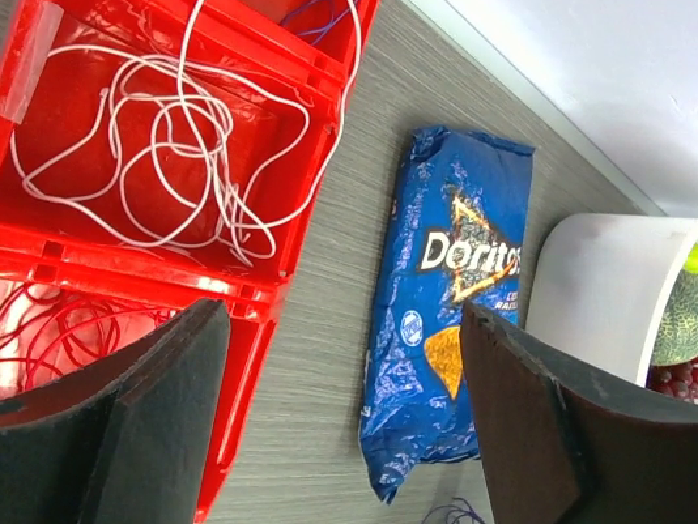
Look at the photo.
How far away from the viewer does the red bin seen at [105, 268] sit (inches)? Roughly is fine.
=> 8in
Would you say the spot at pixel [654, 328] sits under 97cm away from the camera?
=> yes
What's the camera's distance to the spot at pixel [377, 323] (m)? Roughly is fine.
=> 0.41m
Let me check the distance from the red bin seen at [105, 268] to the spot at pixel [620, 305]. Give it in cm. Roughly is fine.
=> 42cm
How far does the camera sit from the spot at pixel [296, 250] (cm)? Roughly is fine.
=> 31cm
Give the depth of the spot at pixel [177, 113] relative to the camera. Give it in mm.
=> 293mm
